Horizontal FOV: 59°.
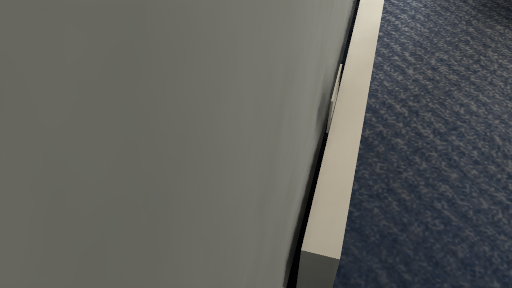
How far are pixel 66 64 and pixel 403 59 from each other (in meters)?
1.983

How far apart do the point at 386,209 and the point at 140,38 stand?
1374 mm

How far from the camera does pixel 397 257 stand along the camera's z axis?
1.327m

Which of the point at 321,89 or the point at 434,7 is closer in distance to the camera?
the point at 321,89

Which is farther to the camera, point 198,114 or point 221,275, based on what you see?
point 221,275

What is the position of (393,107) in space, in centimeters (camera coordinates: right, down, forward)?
(52.9, -14.0, 175.5)

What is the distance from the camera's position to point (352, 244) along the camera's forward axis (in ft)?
4.453

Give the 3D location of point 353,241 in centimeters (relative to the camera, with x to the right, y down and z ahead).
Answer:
(29.2, 29.2, 136.4)

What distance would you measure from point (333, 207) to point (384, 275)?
12.38 inches

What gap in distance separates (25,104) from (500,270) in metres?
1.450

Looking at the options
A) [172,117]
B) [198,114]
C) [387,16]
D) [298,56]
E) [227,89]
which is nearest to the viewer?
[172,117]

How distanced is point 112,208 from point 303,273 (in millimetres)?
1023

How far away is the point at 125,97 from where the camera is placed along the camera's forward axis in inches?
6.47

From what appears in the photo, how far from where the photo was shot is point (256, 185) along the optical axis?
47.1 centimetres

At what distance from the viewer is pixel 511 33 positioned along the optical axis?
2.079 metres

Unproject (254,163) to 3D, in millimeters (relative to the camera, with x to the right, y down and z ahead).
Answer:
(-1, 19, 436)

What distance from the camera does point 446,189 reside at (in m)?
1.491

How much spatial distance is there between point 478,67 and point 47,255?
2.070m

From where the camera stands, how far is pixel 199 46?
22.8 centimetres

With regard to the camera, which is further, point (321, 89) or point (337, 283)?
point (337, 283)

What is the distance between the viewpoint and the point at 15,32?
10.7 cm

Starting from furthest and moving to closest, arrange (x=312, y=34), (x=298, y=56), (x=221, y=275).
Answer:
1. (x=312, y=34)
2. (x=298, y=56)
3. (x=221, y=275)

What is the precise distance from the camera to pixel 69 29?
4.95 inches
